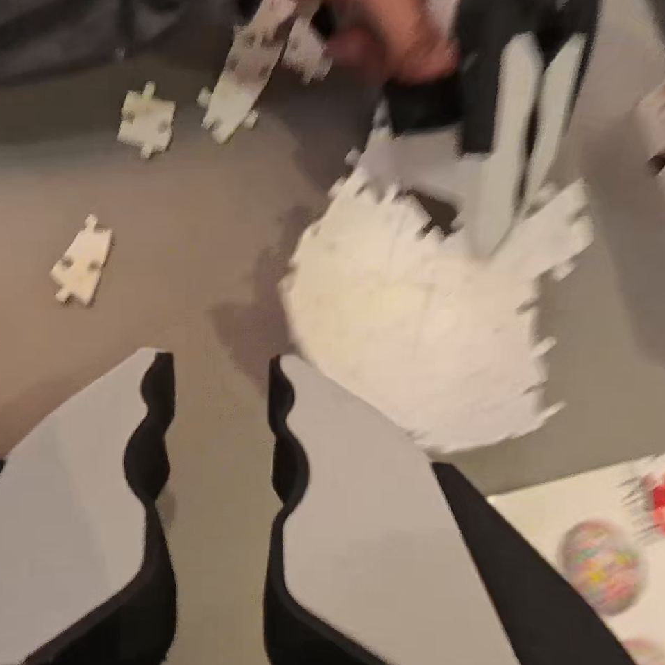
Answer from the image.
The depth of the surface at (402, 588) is 2.8 in.
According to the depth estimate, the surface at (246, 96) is 12.9 in from the camera.
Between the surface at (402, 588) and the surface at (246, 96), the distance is 12.2 in.
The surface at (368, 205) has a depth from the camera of 11.3 in.
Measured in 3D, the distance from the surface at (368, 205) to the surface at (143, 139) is 5.0 in.
